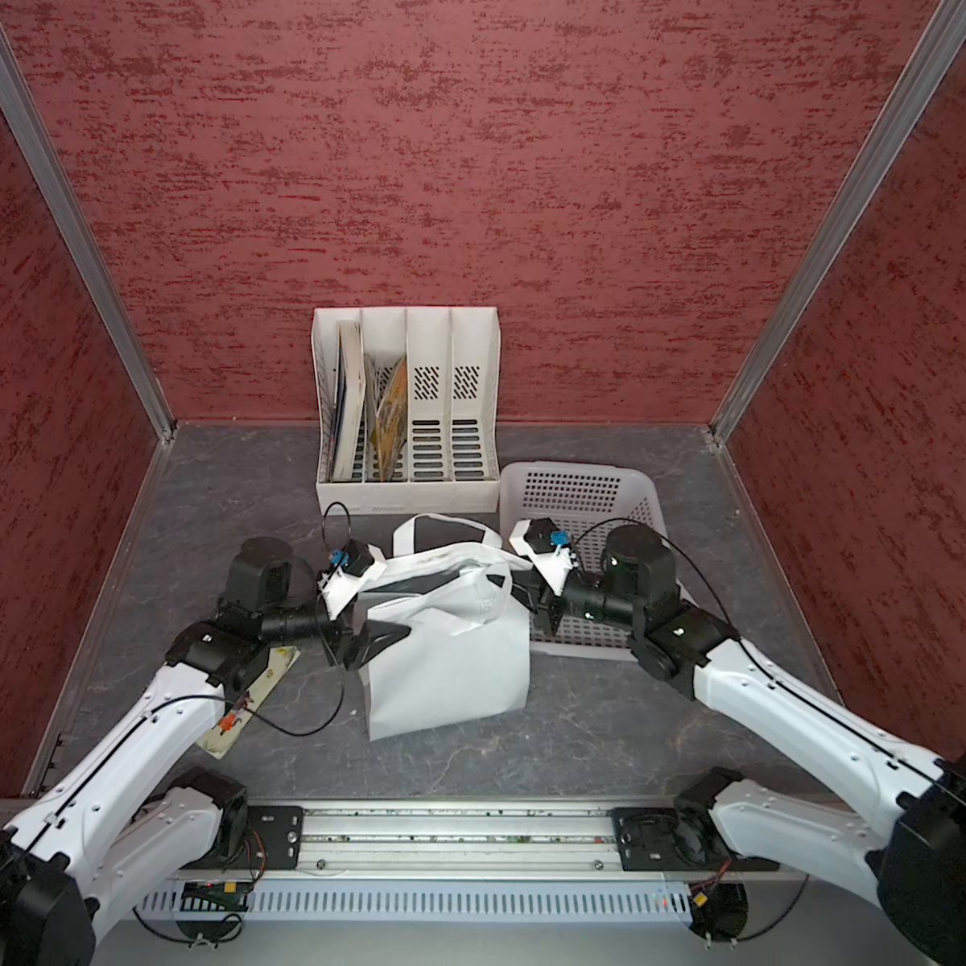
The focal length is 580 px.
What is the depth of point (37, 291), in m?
0.86
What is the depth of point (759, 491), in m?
1.15
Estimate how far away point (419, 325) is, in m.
1.05
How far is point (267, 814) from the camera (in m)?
0.77
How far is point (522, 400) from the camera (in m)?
1.22
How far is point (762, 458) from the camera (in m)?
1.14
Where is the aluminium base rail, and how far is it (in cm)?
(344, 844), 76.4 cm
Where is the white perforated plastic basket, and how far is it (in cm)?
(585, 501), 105.8 cm
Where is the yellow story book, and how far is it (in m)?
(387, 386), 0.969 m
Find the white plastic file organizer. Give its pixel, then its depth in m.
(406, 398), 1.048 m
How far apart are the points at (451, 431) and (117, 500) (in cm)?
65.0
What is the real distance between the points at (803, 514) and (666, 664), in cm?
61.2
